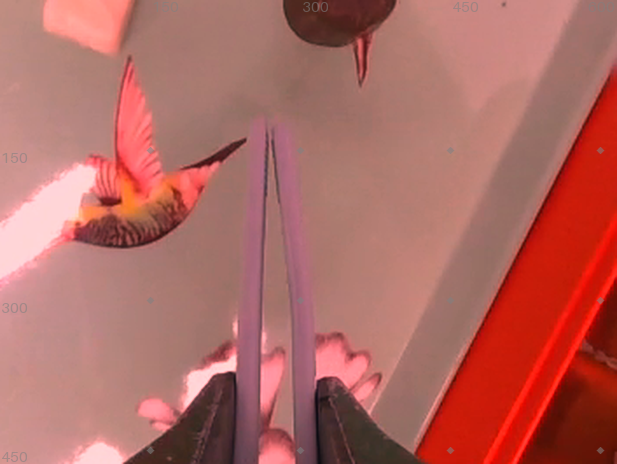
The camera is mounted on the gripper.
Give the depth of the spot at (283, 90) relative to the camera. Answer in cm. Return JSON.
{"result_cm": 20}
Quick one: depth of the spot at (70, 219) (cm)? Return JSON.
{"result_cm": 19}
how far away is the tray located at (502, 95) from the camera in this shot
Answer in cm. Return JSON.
{"result_cm": 22}
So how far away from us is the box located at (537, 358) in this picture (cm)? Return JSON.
{"result_cm": 18}
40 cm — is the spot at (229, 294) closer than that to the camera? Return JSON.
{"result": true}
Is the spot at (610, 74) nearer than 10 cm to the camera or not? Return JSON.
{"result": false}
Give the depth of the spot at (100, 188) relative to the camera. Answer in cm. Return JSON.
{"result_cm": 19}
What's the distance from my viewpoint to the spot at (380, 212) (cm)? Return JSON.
{"result_cm": 22}
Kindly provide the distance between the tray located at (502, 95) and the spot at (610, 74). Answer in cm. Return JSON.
{"result_cm": 3}
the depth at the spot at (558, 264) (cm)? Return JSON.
{"result_cm": 19}
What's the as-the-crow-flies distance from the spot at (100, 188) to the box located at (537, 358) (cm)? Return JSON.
{"result_cm": 13}
